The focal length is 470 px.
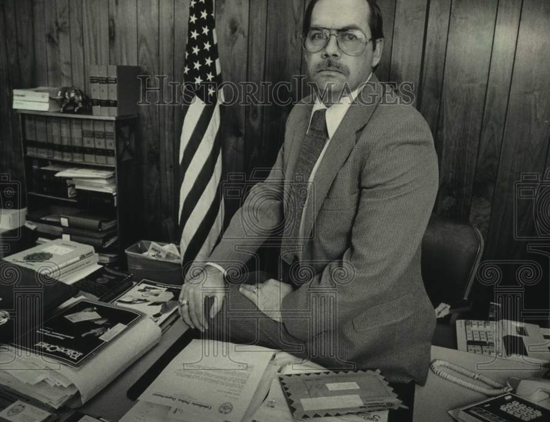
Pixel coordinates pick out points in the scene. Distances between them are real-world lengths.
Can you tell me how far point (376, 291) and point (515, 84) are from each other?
1.93m

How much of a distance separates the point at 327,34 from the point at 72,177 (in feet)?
7.32

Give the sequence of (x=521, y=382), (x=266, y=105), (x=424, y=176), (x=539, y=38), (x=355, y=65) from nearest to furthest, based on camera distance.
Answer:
1. (x=521, y=382)
2. (x=424, y=176)
3. (x=355, y=65)
4. (x=539, y=38)
5. (x=266, y=105)

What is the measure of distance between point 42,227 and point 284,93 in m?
1.89

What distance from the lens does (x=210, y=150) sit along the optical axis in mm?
2669

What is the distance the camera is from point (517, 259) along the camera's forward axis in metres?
2.80

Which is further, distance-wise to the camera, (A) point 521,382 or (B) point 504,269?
(B) point 504,269

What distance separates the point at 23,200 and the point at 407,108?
3144 millimetres

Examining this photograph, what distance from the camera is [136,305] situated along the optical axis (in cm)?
142

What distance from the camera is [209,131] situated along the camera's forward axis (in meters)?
2.65

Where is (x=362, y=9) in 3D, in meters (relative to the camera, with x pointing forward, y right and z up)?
(1.51, 0.28, 0.64)

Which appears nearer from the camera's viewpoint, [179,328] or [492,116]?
[179,328]

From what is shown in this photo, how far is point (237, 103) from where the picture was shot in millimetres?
3075

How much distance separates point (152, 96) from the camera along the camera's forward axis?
10.7 ft

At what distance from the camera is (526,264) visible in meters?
2.79

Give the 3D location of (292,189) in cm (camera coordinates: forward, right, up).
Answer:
(159, 6, 7)

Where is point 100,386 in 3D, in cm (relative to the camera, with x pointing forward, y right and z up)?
(100, -37, -37)

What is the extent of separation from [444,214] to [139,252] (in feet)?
6.42

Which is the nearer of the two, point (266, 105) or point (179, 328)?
point (179, 328)

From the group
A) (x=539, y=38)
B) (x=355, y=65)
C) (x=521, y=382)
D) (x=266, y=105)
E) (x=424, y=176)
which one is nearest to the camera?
(x=521, y=382)

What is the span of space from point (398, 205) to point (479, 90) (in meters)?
1.76

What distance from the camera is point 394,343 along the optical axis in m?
1.24

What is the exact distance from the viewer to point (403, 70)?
273 cm
